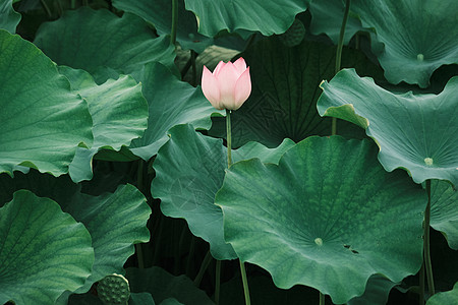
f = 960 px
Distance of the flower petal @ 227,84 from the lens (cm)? 216.7 cm
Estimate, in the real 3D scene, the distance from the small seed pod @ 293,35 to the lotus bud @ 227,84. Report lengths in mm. 995 mm
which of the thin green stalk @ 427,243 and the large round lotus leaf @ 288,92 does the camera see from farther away The large round lotus leaf
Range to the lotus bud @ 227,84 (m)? 2.167 m
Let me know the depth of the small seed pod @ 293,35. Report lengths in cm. 311.2 cm
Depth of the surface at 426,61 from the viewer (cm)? 299.6 cm
